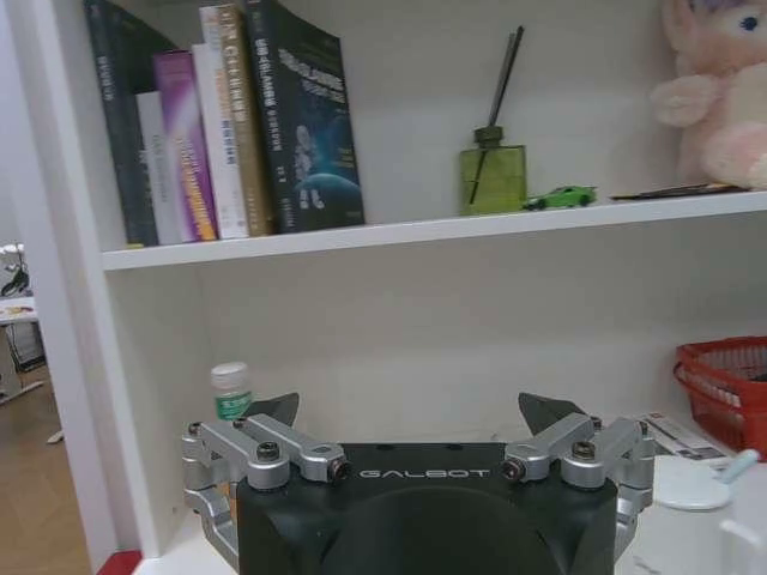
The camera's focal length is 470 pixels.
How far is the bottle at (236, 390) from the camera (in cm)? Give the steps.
True size ~ 3.5 cm
Opposite edges: (216, 394), (249, 389)
Size in pixels = sqrt((249 - 216)**2 + (394 - 389)**2) = 33 px
Depth = focal length * true size / size in pixels = 470 * 3.5 / 33 = 49.8 cm
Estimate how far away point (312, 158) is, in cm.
55.5
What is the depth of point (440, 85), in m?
0.66
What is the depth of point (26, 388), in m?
3.72
